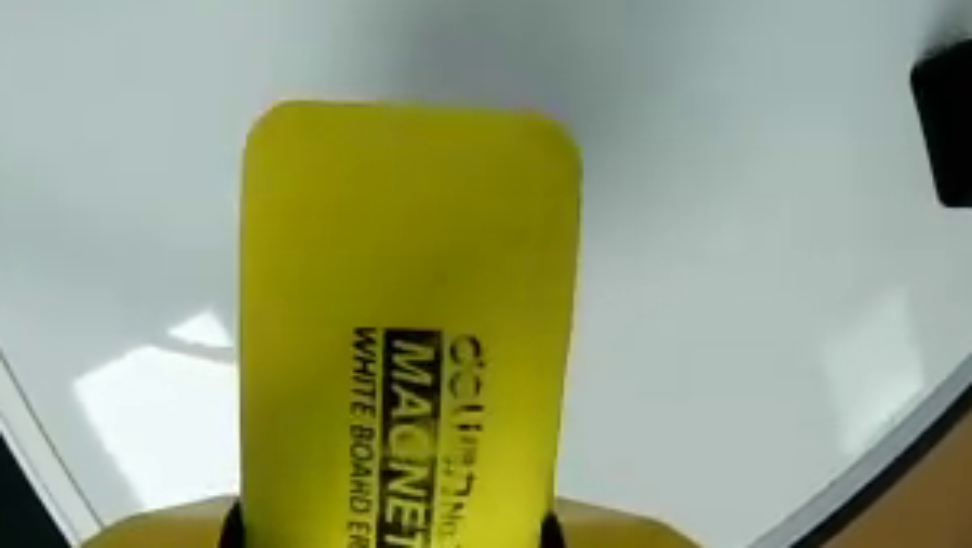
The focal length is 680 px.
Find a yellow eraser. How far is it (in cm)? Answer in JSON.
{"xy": [409, 231], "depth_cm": 9.5}
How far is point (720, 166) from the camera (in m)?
0.24
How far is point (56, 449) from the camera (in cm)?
22.1
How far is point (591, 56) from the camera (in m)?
0.23
